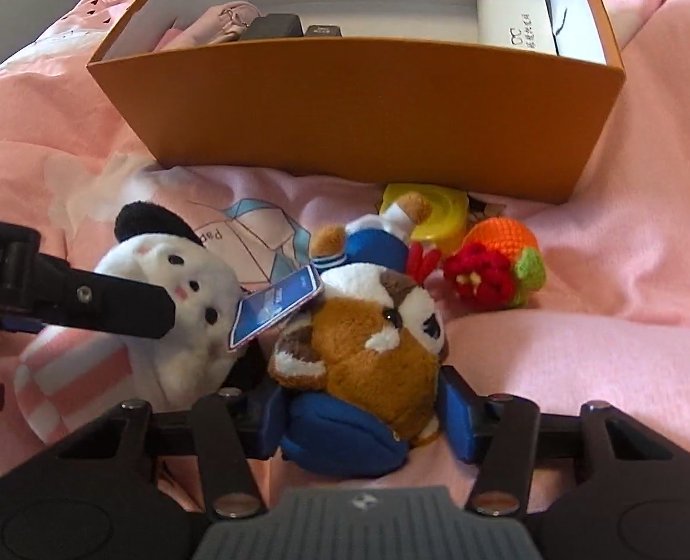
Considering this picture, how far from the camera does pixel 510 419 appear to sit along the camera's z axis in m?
0.077

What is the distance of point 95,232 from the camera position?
25.1 centimetres

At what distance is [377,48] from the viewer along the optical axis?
168 millimetres

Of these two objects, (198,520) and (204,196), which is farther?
(204,196)

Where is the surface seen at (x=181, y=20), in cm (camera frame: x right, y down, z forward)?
(-13.0, -19.9, 26.4)

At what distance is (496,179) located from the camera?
0.231 m

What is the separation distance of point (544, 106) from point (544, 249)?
84mm

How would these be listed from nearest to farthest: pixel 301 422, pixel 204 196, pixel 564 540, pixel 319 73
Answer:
1. pixel 564 540
2. pixel 301 422
3. pixel 319 73
4. pixel 204 196

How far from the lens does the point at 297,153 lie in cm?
24.4

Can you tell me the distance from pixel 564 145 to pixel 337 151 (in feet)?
0.420

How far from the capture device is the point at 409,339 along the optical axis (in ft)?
0.358

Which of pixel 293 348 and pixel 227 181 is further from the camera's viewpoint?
pixel 227 181

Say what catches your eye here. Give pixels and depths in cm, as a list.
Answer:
- box (375, 112): 20.5 cm
- brown plush (369, 347): 10.7 cm

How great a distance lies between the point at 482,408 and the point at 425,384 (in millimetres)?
23

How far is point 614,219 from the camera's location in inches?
8.10

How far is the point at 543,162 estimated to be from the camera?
0.207 metres

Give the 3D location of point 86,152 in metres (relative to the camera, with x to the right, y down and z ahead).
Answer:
(-0.206, -0.098, 0.277)

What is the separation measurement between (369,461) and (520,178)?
187mm
